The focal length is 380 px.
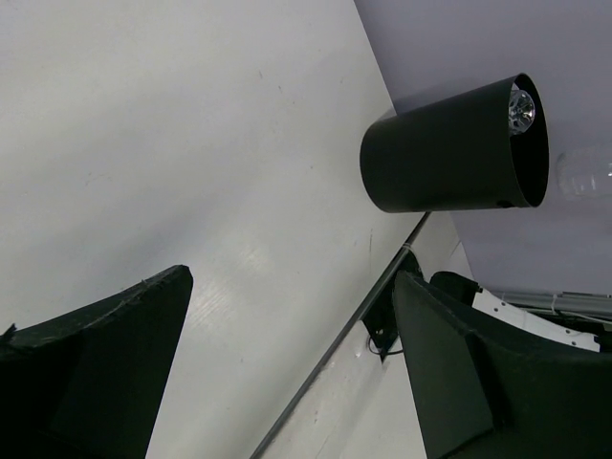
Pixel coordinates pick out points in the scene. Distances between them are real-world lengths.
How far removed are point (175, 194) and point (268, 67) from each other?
0.232m

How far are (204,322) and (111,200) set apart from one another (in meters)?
0.170

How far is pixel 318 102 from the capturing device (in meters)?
0.588

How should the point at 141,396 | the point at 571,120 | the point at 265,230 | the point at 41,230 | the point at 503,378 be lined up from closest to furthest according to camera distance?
the point at 503,378 → the point at 141,396 → the point at 41,230 → the point at 265,230 → the point at 571,120

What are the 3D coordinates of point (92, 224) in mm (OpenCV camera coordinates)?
(-206, -9, 359)

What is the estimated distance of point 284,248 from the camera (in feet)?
1.735

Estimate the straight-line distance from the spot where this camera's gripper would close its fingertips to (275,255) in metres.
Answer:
0.370

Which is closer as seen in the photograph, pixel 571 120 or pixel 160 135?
pixel 160 135

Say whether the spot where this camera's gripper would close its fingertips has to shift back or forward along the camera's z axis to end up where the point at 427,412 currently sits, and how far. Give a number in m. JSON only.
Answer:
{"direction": "back", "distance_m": 0.042}

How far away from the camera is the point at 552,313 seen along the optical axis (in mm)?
831

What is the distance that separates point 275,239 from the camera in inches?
20.40

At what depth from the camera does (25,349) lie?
6.8 centimetres

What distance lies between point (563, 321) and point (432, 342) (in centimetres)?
89.6

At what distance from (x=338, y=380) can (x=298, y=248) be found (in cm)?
22.5

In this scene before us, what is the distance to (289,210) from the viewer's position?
53.7cm

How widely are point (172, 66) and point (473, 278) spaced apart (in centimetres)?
85.1

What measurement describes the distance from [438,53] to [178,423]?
709mm

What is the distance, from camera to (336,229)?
60.7 centimetres

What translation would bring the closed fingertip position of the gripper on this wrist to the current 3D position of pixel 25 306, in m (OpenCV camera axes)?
(-0.236, 0.047, 0.171)

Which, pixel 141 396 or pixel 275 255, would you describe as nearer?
pixel 141 396

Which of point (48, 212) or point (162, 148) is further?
point (162, 148)

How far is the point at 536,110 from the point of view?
1.960 ft

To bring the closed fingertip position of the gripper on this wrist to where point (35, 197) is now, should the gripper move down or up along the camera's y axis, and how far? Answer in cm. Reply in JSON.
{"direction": "up", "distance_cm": 4.8}

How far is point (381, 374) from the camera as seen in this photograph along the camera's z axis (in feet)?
2.228

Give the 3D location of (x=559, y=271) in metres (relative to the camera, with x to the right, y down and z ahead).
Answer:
(0.554, 0.083, 0.812)

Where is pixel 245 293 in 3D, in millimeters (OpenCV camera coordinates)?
(-78, 77, 481)

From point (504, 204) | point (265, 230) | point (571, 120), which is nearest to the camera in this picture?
point (265, 230)
